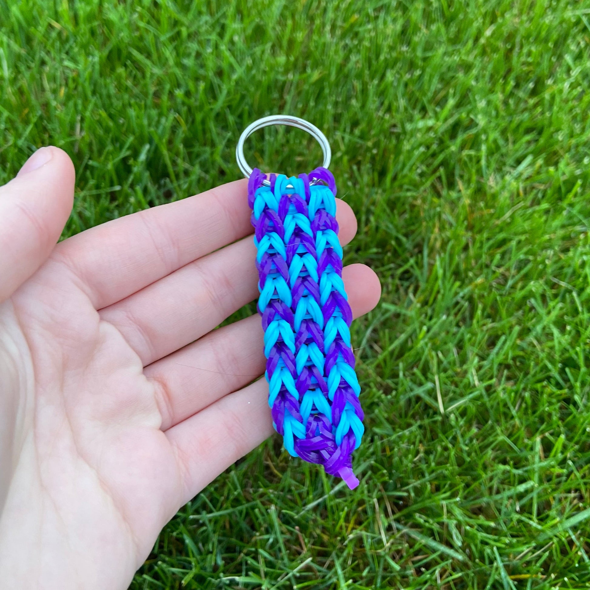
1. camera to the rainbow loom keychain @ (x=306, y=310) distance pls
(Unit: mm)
about 246 millimetres
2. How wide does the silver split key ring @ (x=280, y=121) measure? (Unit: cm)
about 2.8 centimetres
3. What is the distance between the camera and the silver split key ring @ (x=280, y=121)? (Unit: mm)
about 275 millimetres
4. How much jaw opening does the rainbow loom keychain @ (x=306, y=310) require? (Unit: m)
about 0.025 metres
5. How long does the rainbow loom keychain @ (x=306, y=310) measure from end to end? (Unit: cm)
about 10.5 centimetres
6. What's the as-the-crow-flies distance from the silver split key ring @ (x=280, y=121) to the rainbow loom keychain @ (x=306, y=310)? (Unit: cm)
about 6.7 centimetres
